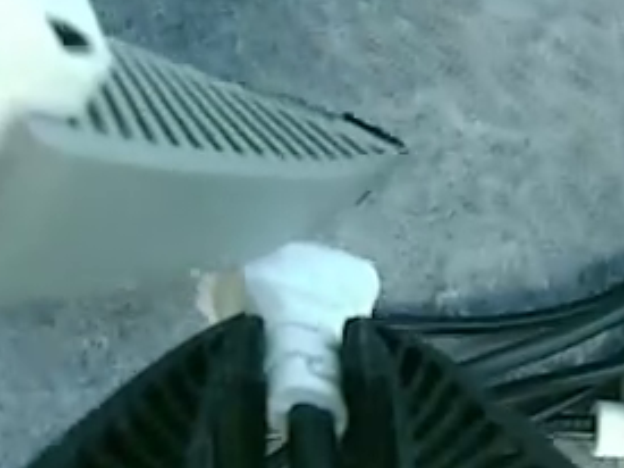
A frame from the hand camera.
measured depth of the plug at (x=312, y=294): 5.7 in
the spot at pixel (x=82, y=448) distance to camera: 4.2 in
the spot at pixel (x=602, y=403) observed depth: 8.8 in
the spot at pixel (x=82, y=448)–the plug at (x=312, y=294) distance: 1.8 in
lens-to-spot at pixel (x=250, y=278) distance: 5.8 in
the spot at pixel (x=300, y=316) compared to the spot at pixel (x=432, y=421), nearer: the spot at pixel (x=432, y=421)
